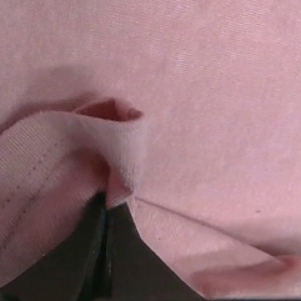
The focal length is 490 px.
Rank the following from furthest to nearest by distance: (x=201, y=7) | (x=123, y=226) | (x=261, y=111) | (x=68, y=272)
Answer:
1. (x=261, y=111)
2. (x=201, y=7)
3. (x=123, y=226)
4. (x=68, y=272)

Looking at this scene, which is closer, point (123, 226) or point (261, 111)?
point (123, 226)

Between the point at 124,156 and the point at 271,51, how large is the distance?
6.2cm

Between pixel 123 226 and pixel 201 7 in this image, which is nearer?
pixel 123 226

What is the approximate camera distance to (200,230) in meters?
0.18

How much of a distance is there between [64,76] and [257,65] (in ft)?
0.21

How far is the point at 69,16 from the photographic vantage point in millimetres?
123

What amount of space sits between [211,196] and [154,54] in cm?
6.2

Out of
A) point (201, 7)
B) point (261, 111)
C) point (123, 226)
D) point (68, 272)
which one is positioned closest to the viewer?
point (68, 272)

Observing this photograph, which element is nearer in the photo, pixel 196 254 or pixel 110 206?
pixel 110 206

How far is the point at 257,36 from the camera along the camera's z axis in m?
0.15

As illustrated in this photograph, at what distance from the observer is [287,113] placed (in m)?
0.18

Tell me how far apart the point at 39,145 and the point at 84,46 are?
0.096ft

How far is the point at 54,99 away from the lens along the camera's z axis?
0.13m

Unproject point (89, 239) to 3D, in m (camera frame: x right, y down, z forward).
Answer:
(-0.014, 0.019, 0.107)

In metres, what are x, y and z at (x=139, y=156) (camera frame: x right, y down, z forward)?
(-0.003, 0.002, 0.144)

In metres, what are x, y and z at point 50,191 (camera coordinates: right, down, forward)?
(-0.029, 0.012, 0.141)

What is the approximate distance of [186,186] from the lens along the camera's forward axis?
6.69 inches

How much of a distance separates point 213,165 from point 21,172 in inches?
2.68

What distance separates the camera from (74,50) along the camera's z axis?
0.13m

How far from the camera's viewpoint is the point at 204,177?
172 millimetres

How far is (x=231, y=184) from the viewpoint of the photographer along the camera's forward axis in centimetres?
18.0
